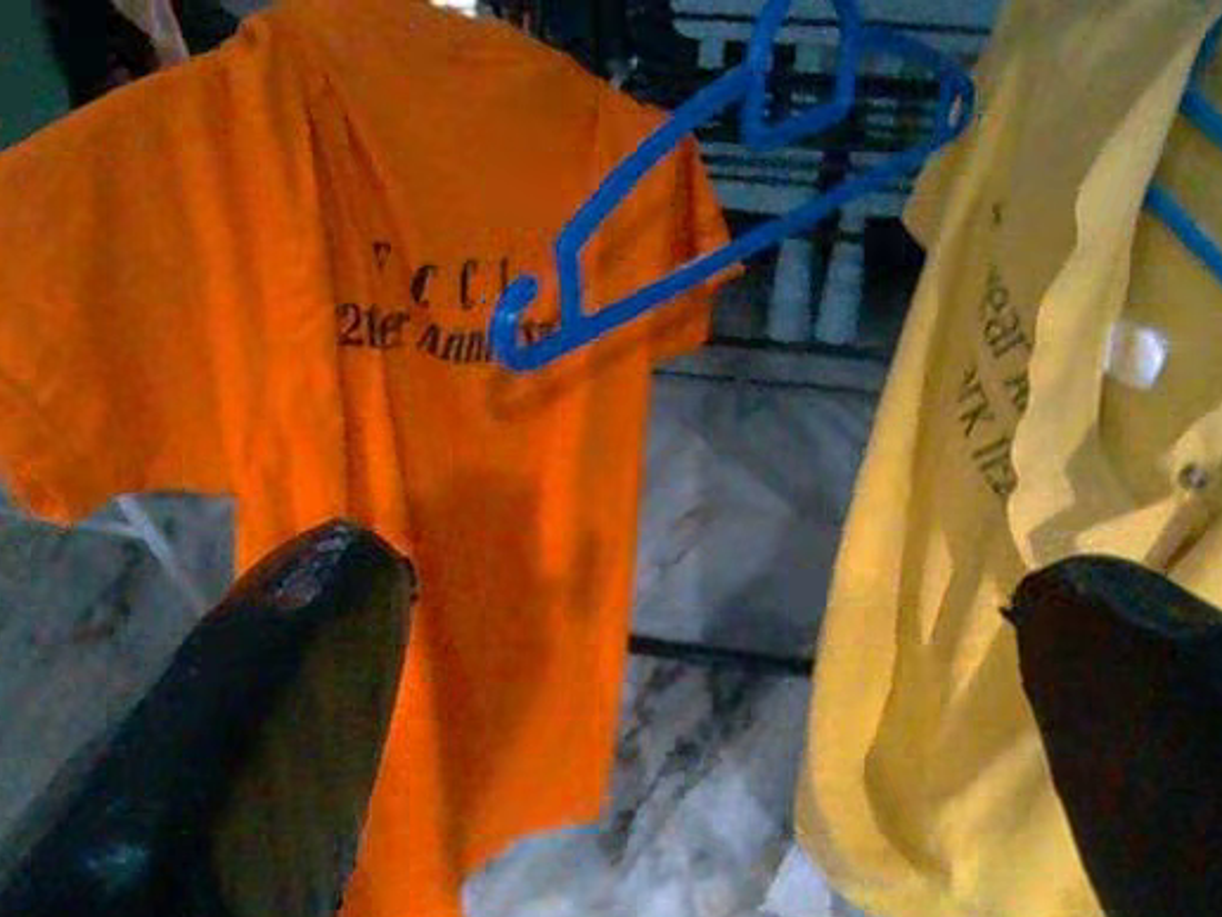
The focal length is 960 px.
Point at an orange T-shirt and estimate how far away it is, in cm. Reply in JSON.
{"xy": [356, 477], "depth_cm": 46.1}
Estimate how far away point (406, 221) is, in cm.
44.8
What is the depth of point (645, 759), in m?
1.021
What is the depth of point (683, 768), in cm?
101.3
